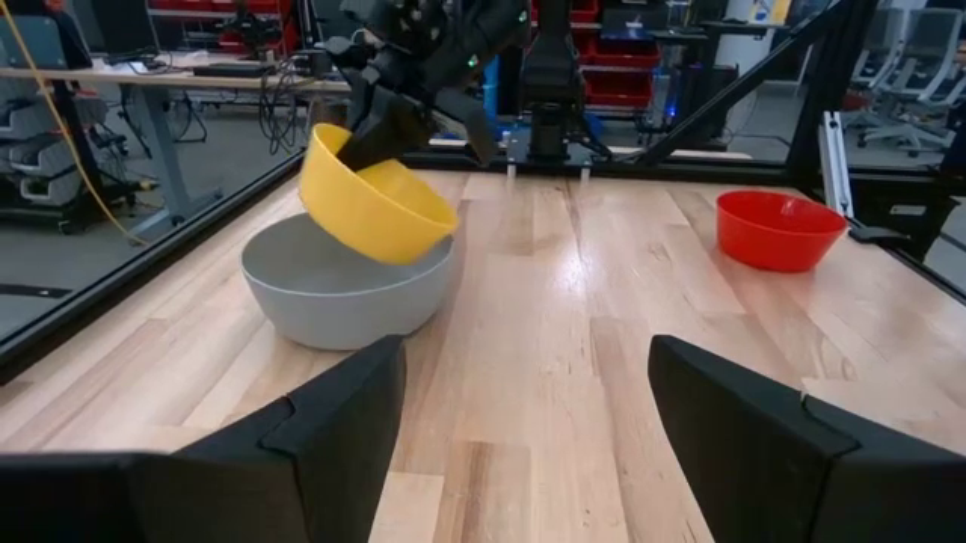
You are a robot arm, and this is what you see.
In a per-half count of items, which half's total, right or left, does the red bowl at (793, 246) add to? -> right
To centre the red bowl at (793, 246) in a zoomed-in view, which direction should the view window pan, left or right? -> right
